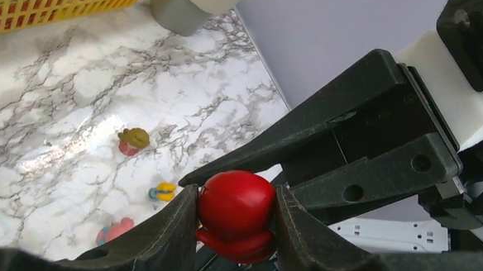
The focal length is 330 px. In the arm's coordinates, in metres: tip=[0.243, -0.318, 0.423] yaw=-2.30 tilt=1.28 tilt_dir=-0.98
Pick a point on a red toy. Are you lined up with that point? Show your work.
Red toy: at (236, 199)
Where the gripper would land if lowered vertically: (237, 192)
Error right in the picture ≈ -0.012 m
Error up in the picture ≈ -0.006 m
Picture right, in the arm's axes = (cos(yaw), sin(yaw)) = (cos(-2.30), sin(-2.30)) = (-0.666, -0.746)
Picture up, in the arm's axes = (-sin(yaw), cos(yaw)) = (0.746, -0.666)
Move = error right × picture right + error up × picture up = -0.012 × (-0.666, -0.746) + (-0.006) × (0.746, -0.666) = (0.004, 0.013) m
Goal = tip + move = (0.243, -0.318) + (0.004, 0.013) = (0.247, -0.305) m
Length of the move = √(0.004² + 0.013²) = 0.014 m
Lined up (within 0.02 m)? 0.014 < 0.02, so yes
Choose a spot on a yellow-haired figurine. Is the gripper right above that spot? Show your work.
Yellow-haired figurine: at (163, 192)
Where the gripper would land if lowered vertically: (237, 192)
Error right in the picture ≈ 0.122 m (as if seen from straight overhead; perspective puts the point's pixel left of the landing spot)
Error up in the picture ≈ 0.067 m
Picture right, in the arm's axes = (cos(yaw), sin(yaw)) = (cos(-2.30), sin(-2.30)) = (-0.666, -0.746)
Picture up, in the arm's axes = (-sin(yaw), cos(yaw)) = (0.746, -0.666)
Move = error right × picture right + error up × picture up = 0.122 × (-0.666, -0.746) + 0.067 × (0.746, -0.666) = (-0.031, -0.136) m
Goal = tip + move = (0.243, -0.318) + (-0.031, -0.136) = (0.212, -0.454) m
Length of the move = √((-0.031)² + (-0.136)²) = 0.139 m
Lined up (within 0.02 m)? 0.139 ≥ 0.02, so no
